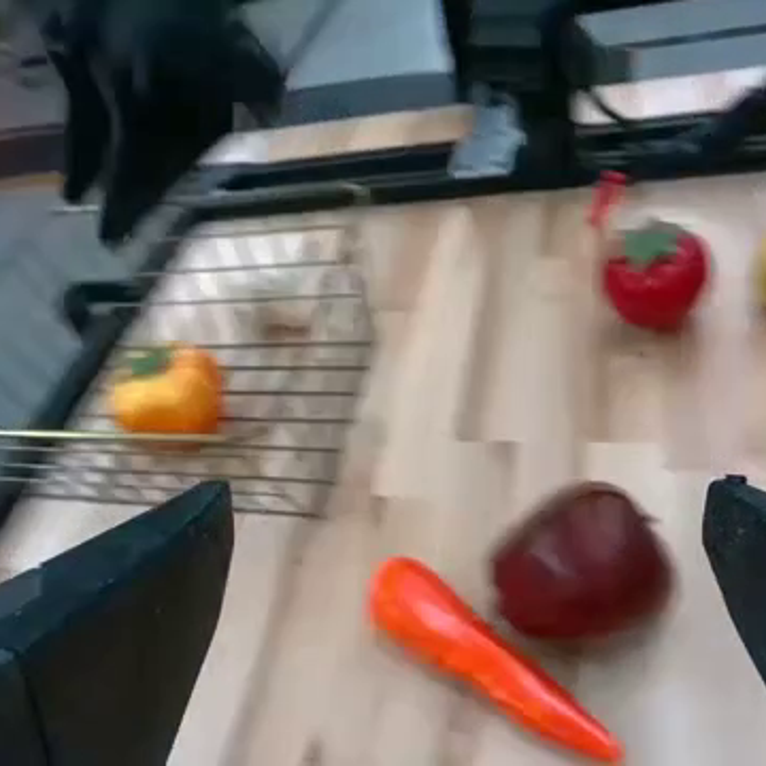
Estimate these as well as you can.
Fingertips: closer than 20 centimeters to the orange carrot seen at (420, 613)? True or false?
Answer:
false
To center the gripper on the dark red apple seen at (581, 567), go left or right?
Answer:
right
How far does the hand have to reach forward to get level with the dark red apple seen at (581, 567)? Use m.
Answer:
0.166
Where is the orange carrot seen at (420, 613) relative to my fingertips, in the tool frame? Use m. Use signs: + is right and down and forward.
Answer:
[-0.006, 0.166, 0.186]
